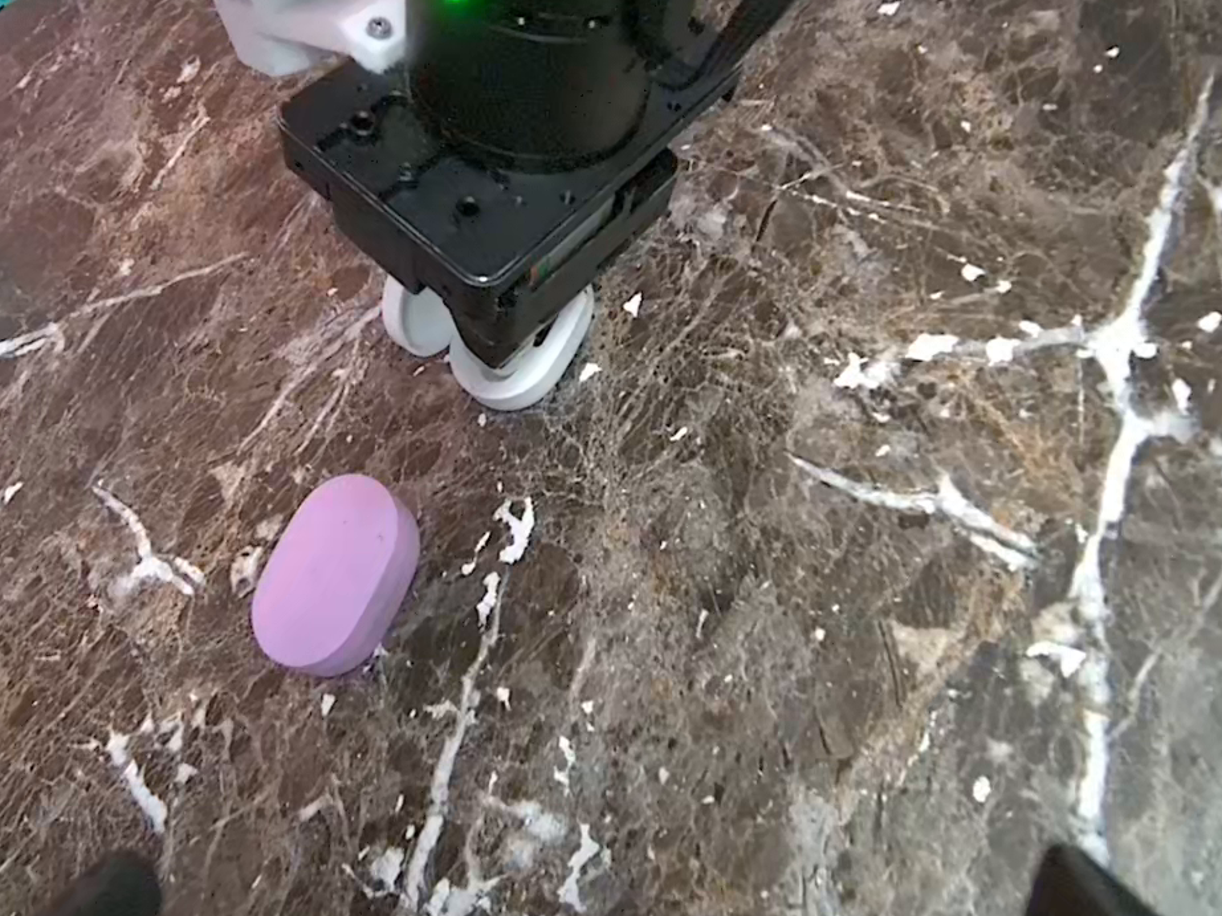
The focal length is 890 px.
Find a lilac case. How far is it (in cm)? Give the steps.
Pixel: (330, 593)
Edge pixels: (276, 546), (398, 607)
Span in pixels = √((398 − 276)² + (607 − 546)²) = 136 px
Physical span ≈ 4.4 cm
Depth = focal length × physical span ÷ span in pixels = 890 × 4.4 ÷ 136 = 28.8 cm
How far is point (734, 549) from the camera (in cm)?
27.2
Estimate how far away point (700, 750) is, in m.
0.252
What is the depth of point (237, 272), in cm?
38.0
